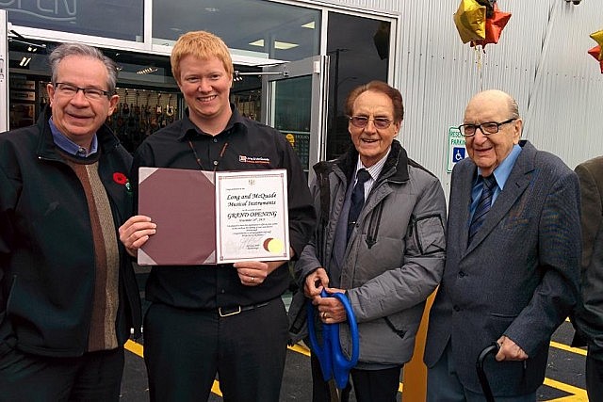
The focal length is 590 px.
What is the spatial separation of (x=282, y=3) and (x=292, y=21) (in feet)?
0.82

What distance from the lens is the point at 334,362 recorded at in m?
2.64

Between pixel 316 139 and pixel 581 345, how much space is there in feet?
13.1

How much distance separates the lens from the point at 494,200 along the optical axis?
8.10ft

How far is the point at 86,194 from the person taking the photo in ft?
7.41

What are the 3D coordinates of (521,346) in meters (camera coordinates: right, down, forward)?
(0.86, 0.57, 2.30)

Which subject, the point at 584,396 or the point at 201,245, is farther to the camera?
the point at 584,396

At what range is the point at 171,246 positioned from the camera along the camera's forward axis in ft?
7.25

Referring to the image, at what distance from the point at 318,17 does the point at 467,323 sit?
203 inches

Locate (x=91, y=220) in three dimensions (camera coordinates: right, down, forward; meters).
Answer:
(-0.80, 0.08, 2.25)

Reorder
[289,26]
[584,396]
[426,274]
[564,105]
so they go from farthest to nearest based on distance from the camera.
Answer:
[564,105]
[289,26]
[584,396]
[426,274]

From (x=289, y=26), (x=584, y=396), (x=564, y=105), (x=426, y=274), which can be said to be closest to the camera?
(x=426, y=274)

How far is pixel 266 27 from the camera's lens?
666cm

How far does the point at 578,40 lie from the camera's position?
8.88 m

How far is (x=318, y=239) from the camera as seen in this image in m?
2.82

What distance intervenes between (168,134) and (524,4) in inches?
287

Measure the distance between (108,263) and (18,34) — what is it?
368cm

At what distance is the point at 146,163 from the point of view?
236 centimetres

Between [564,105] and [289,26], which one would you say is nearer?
[289,26]

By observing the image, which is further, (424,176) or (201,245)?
(424,176)

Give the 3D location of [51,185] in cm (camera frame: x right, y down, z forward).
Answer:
(-93, -6, 217)

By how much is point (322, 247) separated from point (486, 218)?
0.77m

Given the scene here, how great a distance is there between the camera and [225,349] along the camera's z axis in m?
2.34
